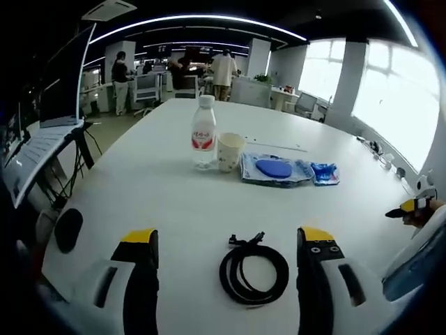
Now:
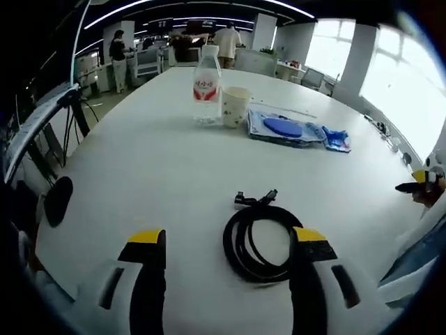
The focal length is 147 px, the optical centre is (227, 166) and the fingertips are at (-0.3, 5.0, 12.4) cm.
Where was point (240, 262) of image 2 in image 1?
[233, 290]
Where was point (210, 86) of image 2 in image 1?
[207, 136]
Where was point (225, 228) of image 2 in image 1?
[221, 264]
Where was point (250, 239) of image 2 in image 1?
[241, 271]
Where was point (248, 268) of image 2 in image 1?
[240, 294]
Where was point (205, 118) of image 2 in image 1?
[202, 163]
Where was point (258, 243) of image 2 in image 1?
[247, 275]
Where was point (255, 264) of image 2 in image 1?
[246, 291]
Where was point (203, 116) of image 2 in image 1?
[200, 161]
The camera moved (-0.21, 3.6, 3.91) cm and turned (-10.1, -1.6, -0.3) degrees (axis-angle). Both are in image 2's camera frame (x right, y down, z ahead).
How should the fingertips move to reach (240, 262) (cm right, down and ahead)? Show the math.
Same point in image 1: (233, 290)
Lens distortion: too large to triangulate
Estimated depth ≈ 13.5 cm
Right of the camera ≈ 1.3 cm
Down from the camera ≈ 10.5 cm
Offset = (right, down, depth) − fingertips = (1.3, 10.5, 13.5) − (-0.3, 5.0, 12.4) = (1.6, 5.5, 1.1) cm
Would the fingertips close on that exact spot? no
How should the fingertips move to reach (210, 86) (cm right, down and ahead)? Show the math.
Same point in image 1: (207, 136)
Lens distortion: too large to triangulate
Estimated depth ≈ 24.5 cm
Right of the camera ≈ -3.2 cm
Down from the camera ≈ -14.9 cm
Offset = (right, down, depth) − fingertips = (-3.2, -14.9, 24.5) − (-0.3, 5.0, 12.4) = (-2.9, -19.9, 12.1) cm
Would the fingertips close on that exact spot? no
